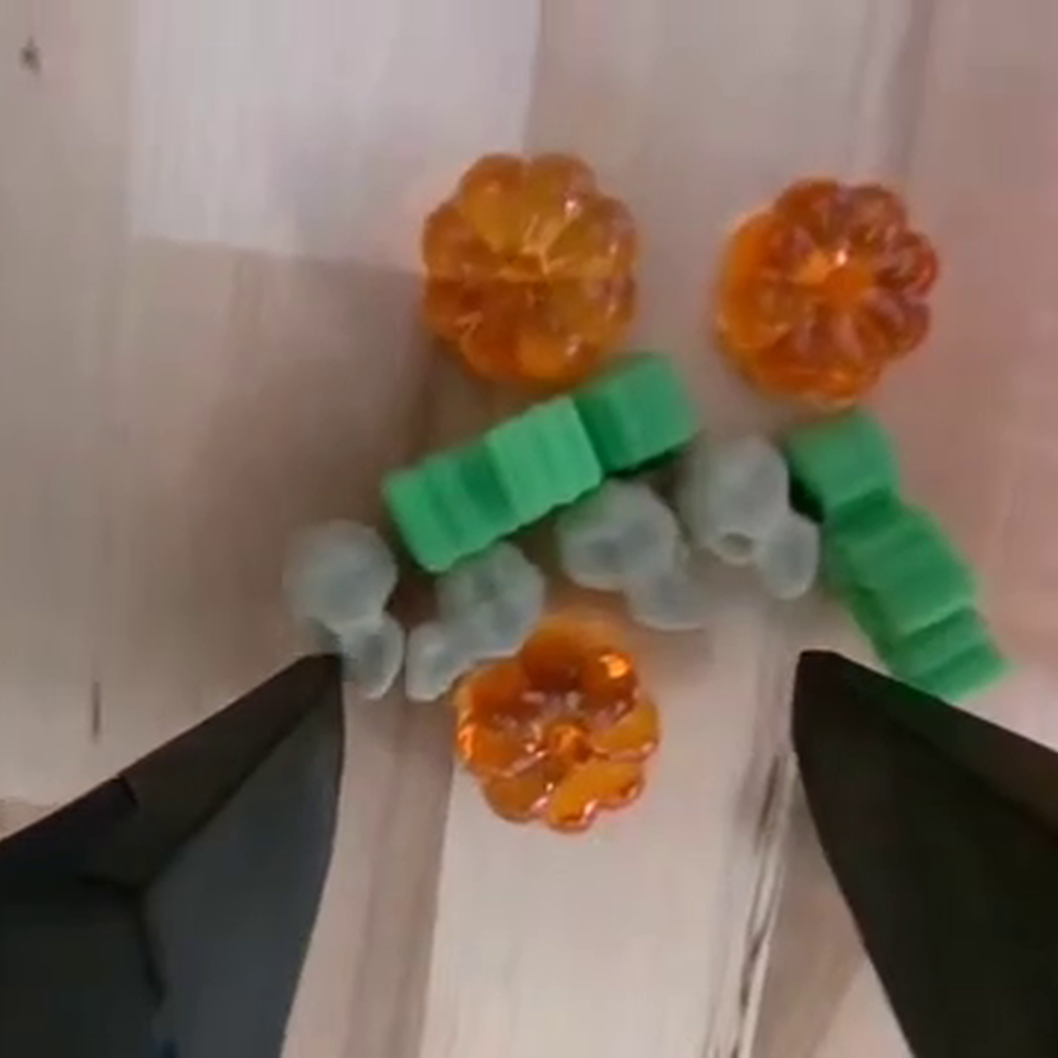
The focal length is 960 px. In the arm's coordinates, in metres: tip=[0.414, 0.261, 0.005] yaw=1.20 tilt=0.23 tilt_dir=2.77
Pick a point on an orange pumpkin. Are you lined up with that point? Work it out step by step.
Orange pumpkin: at (553, 727)
Spot straight below the gripper: (585, 685)
Gap right in the image ≈ -0.004 m
Gap up in the image ≈ -0.005 m
Image right, in the arm's axes = (cos(yaw), sin(yaw)) = (cos(1.20), sin(1.20)) = (0.362, 0.932)
Image up, in the arm's axes = (-sin(yaw), cos(yaw)) = (-0.932, 0.362)
Move = gap right · image right + gap up · image up = -0.004 · (0.362, 0.932) + (-0.005) · (-0.932, 0.362) = (0.003, -0.006) m
Target = tip + move = (0.414, 0.261) + (0.003, -0.006) = (0.417, 0.255) m
Distance to move = √(0.003² + (-0.006)²) = 0.007 m
Lined up (within 0.02 m)? 0.007 < 0.02, so yes
